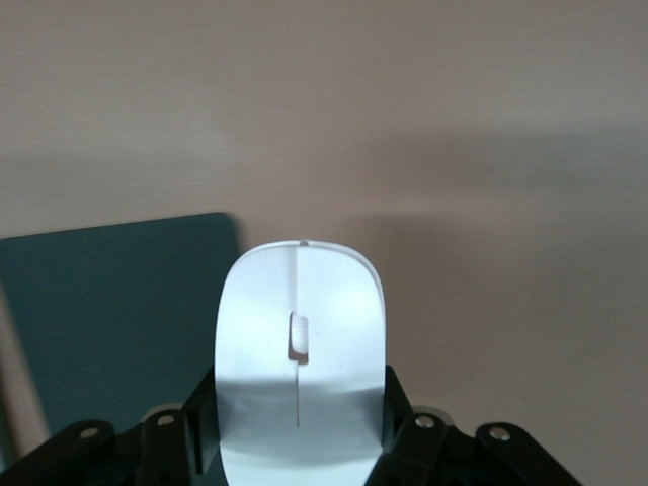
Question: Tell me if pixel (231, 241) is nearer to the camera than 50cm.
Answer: yes

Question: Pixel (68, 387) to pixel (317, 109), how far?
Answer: The segment joining pixel (68, 387) and pixel (317, 109) has a length of 24.0cm.

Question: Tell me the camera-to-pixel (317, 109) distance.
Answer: The z-distance from the camera to pixel (317, 109) is 21.3cm.

